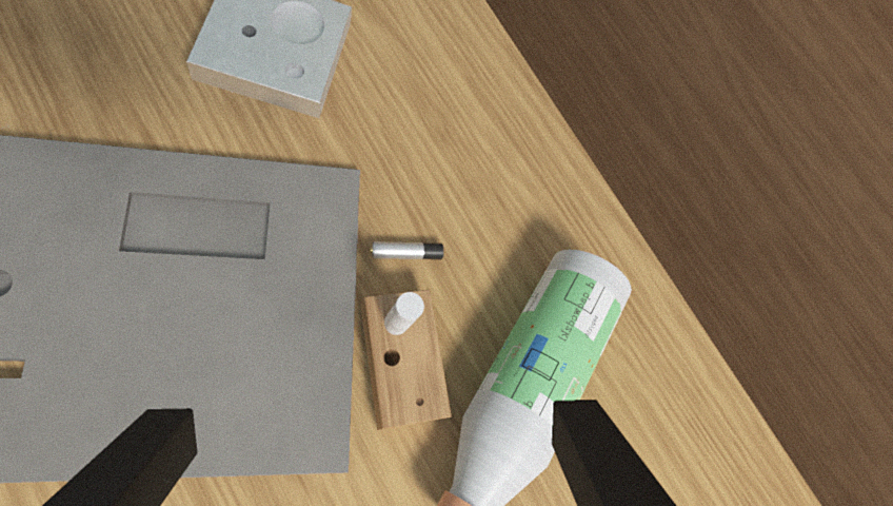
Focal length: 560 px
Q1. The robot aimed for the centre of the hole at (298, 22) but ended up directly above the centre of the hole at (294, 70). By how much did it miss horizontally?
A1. 4 cm

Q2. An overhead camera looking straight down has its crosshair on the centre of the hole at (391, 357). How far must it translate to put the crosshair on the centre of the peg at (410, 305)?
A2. 2 cm

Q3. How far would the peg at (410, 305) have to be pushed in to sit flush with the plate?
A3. 4 cm

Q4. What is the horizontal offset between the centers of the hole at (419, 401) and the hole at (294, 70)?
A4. 22 cm

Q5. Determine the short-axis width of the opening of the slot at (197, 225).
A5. 4 cm

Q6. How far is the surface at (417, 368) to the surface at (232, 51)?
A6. 23 cm

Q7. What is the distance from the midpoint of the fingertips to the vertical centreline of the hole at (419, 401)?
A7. 5 cm

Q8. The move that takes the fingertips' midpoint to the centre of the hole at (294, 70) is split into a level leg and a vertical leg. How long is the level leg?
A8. 22 cm

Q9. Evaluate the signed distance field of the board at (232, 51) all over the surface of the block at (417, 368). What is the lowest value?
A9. 13 cm

